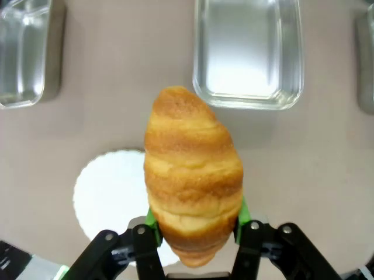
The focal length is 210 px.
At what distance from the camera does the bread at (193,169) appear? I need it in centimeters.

9.9 cm

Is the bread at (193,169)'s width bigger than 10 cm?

no

